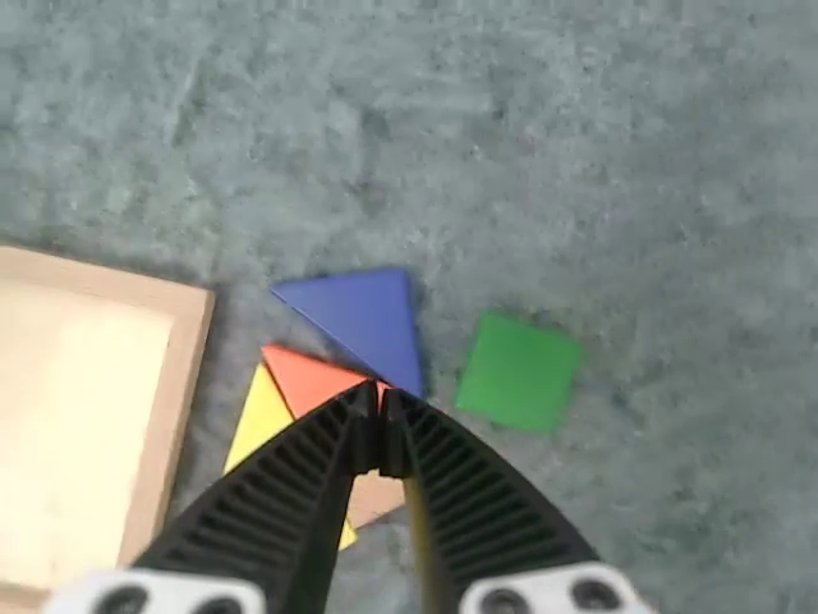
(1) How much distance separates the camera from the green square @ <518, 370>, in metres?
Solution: ~0.195 m.
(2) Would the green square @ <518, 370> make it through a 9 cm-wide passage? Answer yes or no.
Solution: Yes.
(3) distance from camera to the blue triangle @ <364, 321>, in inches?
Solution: ~7.5 in.
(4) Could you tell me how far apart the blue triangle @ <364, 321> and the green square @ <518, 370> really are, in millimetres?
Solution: ~54 mm.
